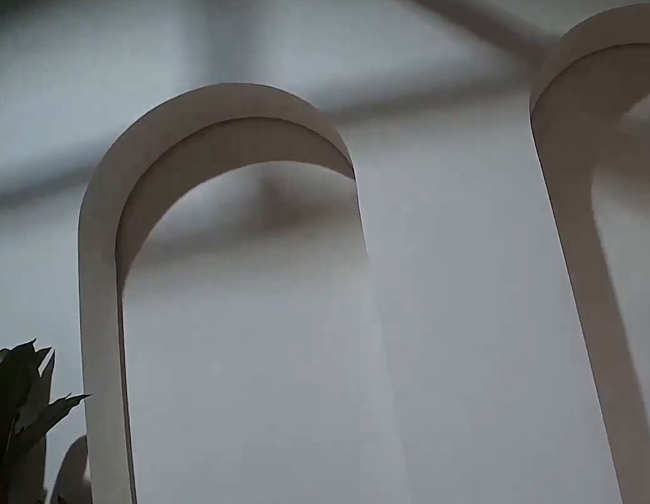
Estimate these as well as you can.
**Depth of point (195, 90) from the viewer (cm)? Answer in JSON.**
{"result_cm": 194.0}

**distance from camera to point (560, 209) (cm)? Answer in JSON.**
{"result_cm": 173.8}

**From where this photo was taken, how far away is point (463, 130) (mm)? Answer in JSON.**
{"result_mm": 1685}

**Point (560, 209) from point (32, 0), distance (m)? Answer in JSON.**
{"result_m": 1.965}

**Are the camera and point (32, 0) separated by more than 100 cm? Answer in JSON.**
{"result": true}

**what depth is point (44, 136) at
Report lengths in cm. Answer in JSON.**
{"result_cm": 201.3}

